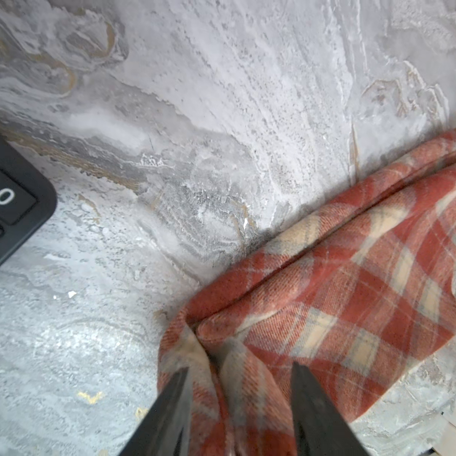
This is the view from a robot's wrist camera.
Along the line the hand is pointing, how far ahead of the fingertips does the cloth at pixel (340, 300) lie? 118 mm
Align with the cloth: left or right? Right
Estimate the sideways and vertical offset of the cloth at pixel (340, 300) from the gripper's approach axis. 90 mm right and 67 mm down
